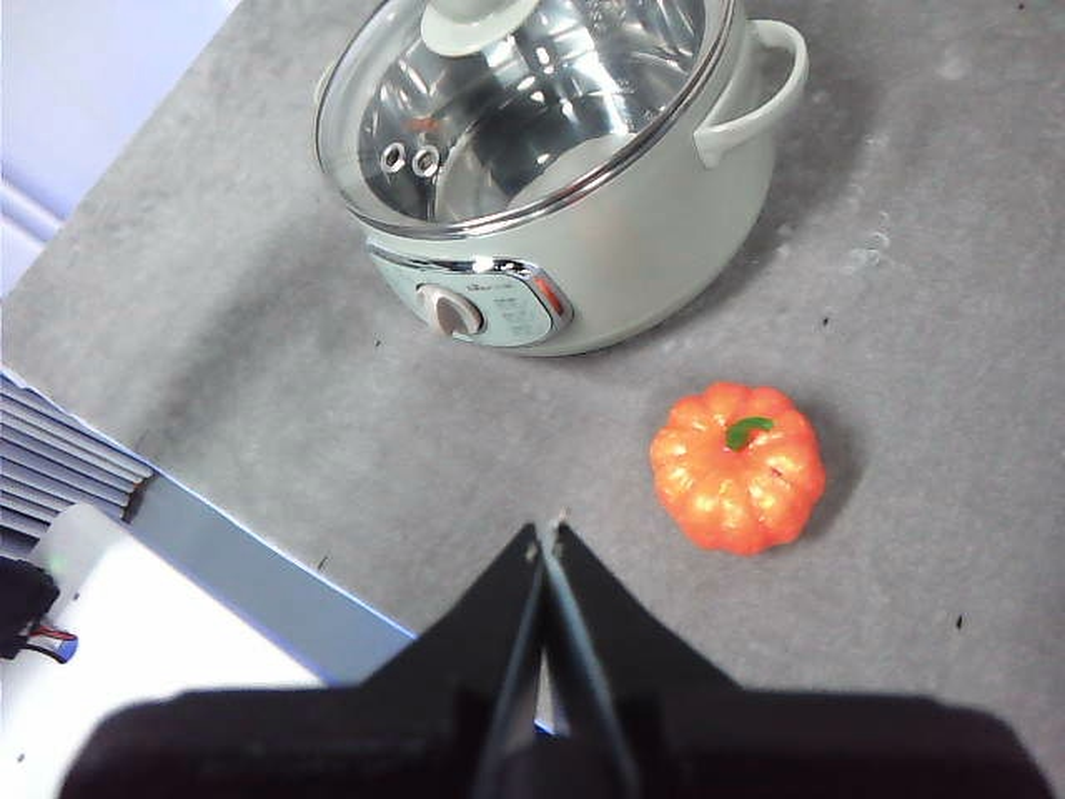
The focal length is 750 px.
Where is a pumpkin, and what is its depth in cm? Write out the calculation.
Location: (738, 468)
Edges: (710, 386), (764, 549)
Apparent span = √((764 - 710)² + (549 - 386)²) = 172 px
Real span ≈ 8.1 cm
Distance = focal length · real span / apparent span = 750 · 8.1 / 172 = 35.3 cm
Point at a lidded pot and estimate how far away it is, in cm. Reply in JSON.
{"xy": [568, 250], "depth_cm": 36.0}
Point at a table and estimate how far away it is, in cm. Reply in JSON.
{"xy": [932, 215], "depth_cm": 41.6}
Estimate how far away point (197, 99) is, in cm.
80.8
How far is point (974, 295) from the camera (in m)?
0.39
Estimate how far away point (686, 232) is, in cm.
38.3
